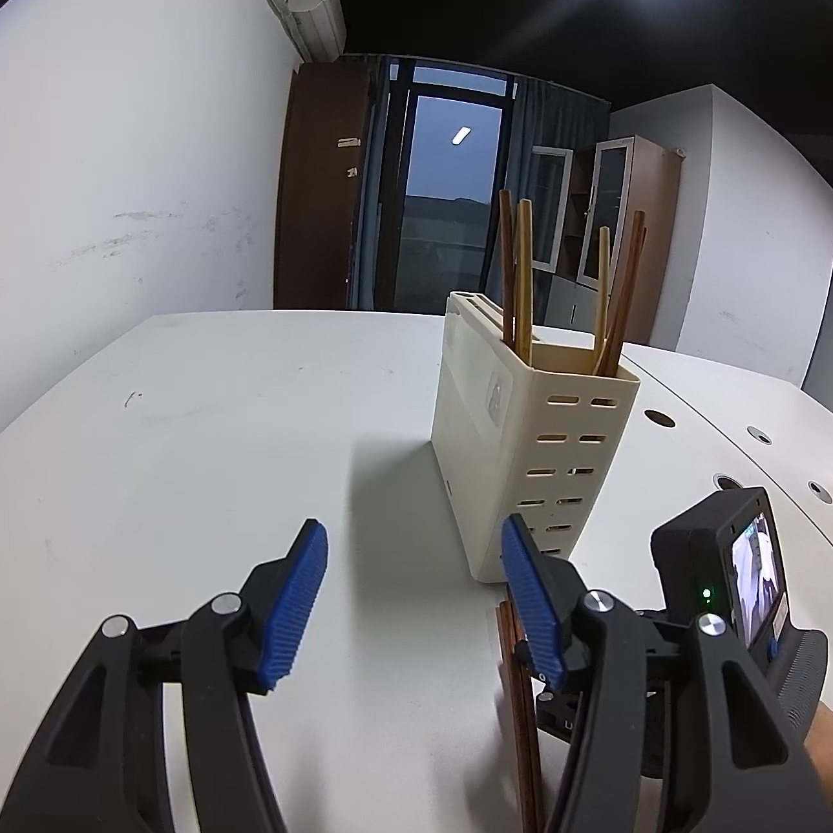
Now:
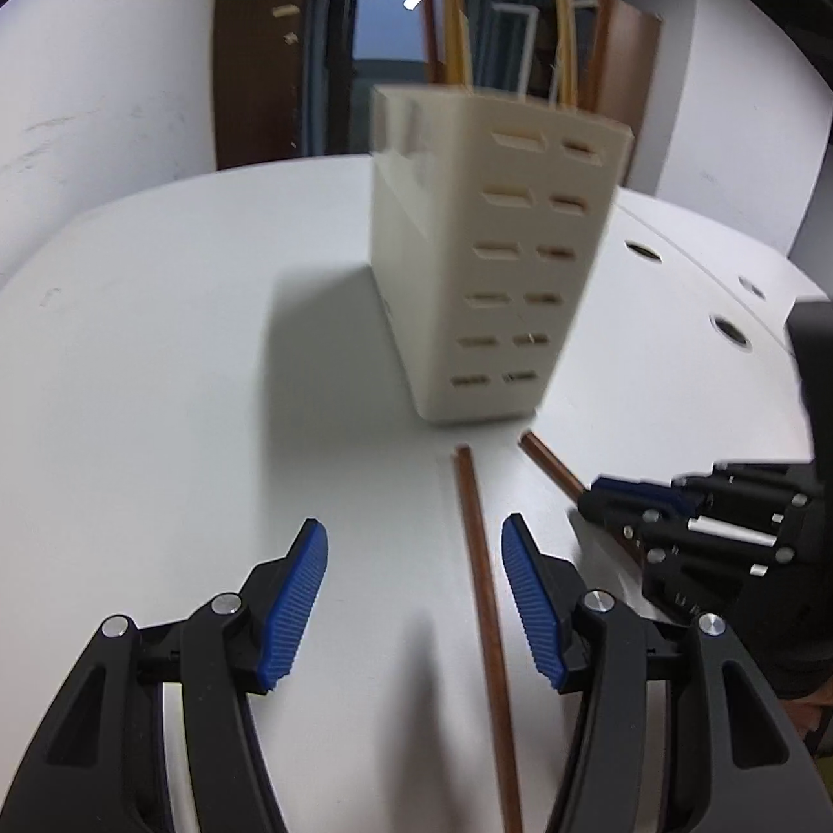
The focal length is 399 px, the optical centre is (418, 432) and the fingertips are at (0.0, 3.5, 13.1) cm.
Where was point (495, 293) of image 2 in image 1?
[537, 500]
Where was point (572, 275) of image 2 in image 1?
[591, 483]
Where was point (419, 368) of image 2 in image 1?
[477, 544]
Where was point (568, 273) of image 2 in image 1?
[588, 482]
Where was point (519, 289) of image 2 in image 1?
[553, 498]
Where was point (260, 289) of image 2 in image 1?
[338, 452]
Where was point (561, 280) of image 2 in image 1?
[582, 488]
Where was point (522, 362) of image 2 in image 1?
[551, 542]
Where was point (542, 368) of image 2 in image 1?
[565, 546]
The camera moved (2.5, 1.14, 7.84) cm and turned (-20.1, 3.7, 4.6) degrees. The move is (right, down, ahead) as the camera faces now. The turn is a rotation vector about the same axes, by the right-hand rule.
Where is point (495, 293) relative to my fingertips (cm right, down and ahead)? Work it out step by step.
Match in image 1: (537, 500)
Lens distortion: too large to triangulate
Depth by eye ≈ 14.8 cm
Right of the camera ≈ 3.0 cm
Down from the camera ≈ -5.5 cm
From the fingertips = (right, down, depth) - fingertips = (3.0, -5.5, 14.8) - (0.0, 3.5, 13.1) = (3.0, -9.0, 1.7) cm
Between the fingers? no
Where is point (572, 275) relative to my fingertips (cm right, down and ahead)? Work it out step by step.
Match in image 1: (591, 483)
Lens distortion: too large to triangulate
Depth by eye ≈ 14.3 cm
Right of the camera ≈ 6.2 cm
Down from the camera ≈ -6.3 cm
From the fingertips = (right, down, depth) - fingertips = (6.2, -6.3, 14.3) - (0.0, 3.5, 13.1) = (6.2, -9.8, 1.2) cm
Between the fingers? no
